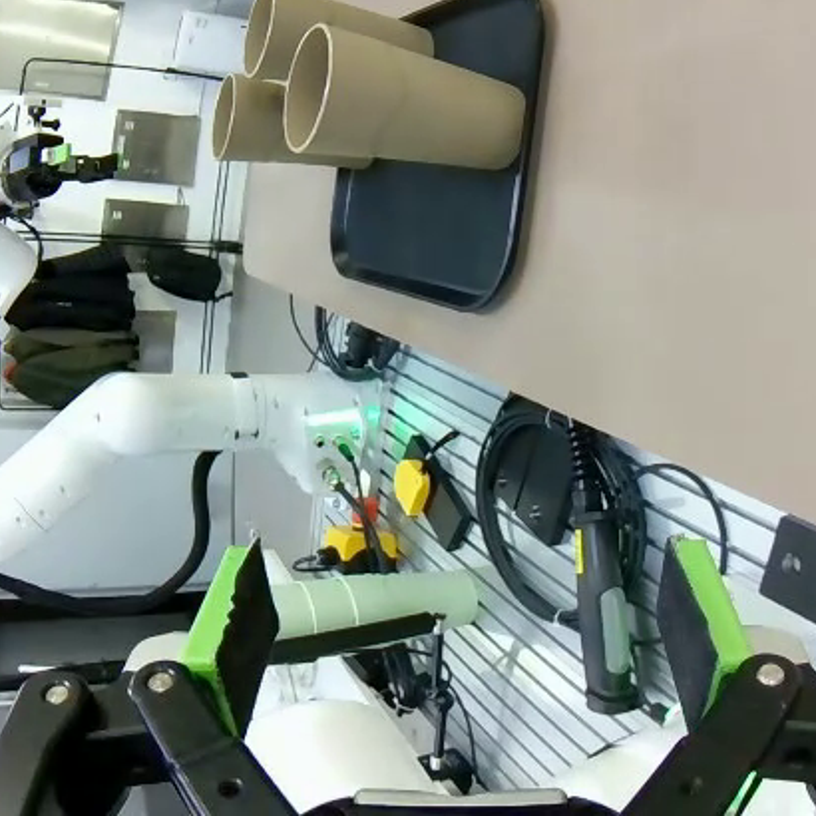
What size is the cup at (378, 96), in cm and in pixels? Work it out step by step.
Actual span ~ 17.0 cm
Edge pixels: (286, 86), (524, 112)
Span in the image = sqrt((524 - 286)**2 + (112 - 86)**2) = 239 px
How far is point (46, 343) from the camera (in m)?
3.651
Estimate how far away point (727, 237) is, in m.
0.356
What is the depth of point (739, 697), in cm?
8.5
